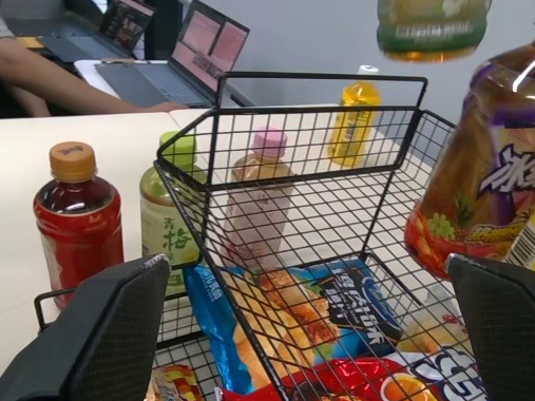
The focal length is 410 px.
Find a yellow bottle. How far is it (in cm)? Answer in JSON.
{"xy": [346, 148], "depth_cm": 66.4}
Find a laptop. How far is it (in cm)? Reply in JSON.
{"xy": [210, 41], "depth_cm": 114.7}
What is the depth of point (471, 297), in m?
0.094
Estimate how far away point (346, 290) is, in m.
0.320
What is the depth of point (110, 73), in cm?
115.3
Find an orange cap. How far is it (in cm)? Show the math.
Pixel: (72, 158)
Opposite edges: (70, 141), (75, 181)
Apparent size = √((75 - 70)² + (181 - 141)²) = 40 px
Physical size ≈ 2.9 cm
Depth = focal length × physical size / apparent size = 410 × 2.9 / 40 = 29.7 cm
